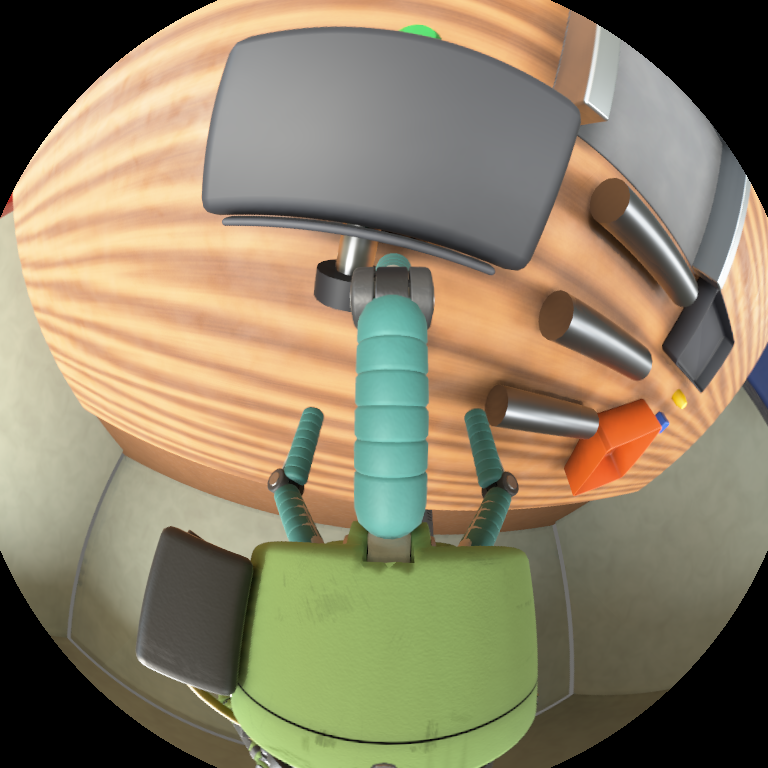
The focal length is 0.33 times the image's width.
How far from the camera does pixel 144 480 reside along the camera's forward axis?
281.0 centimetres

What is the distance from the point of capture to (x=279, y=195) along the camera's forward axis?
7.5cm

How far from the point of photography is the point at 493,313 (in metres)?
0.182

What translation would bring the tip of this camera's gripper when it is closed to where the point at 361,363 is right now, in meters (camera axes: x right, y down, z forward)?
(-0.009, 0.000, -0.089)

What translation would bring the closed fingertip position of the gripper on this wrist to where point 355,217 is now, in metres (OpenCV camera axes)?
(-0.017, -0.063, -0.048)

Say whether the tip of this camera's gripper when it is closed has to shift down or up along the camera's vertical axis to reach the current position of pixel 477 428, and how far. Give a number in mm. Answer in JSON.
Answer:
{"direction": "down", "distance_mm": 28}

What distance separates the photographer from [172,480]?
3066 millimetres

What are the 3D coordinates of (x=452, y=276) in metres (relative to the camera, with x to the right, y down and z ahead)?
(0.049, -0.077, 0.164)

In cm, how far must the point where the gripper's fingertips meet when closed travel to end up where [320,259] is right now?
10.1

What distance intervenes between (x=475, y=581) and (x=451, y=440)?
0.901ft

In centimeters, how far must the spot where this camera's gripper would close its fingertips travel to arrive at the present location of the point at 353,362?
9.5

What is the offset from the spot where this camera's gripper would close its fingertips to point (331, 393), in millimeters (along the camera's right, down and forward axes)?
(-58, 13, 115)

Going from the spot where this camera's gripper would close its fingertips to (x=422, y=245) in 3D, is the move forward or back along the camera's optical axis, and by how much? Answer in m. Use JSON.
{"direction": "back", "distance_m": 0.043}

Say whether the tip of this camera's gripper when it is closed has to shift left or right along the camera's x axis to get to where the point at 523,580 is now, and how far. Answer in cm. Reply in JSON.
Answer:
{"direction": "right", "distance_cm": 2.5}

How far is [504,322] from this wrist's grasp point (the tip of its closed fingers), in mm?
117

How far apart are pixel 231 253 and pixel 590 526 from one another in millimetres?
5465

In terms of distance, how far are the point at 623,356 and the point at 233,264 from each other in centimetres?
33.2

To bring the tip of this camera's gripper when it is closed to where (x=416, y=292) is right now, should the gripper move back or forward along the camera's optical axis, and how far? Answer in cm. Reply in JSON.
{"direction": "back", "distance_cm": 8.8}

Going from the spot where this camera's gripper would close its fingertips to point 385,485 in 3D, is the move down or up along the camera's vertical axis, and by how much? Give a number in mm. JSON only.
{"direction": "down", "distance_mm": 20}

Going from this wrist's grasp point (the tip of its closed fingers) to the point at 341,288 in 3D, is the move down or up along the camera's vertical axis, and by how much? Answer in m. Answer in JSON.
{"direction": "up", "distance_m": 0.043}
